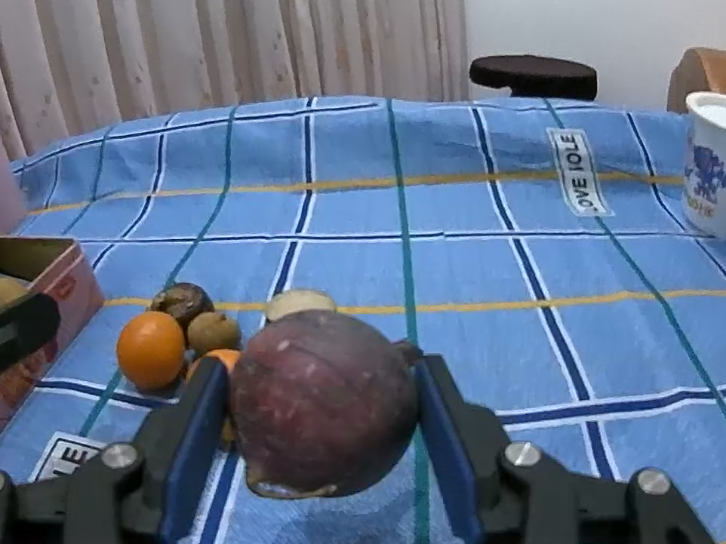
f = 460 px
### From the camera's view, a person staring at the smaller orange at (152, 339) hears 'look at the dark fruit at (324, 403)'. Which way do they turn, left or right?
Right

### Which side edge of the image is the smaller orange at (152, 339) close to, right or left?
Left

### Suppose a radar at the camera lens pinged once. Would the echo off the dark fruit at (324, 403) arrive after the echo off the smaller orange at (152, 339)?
No

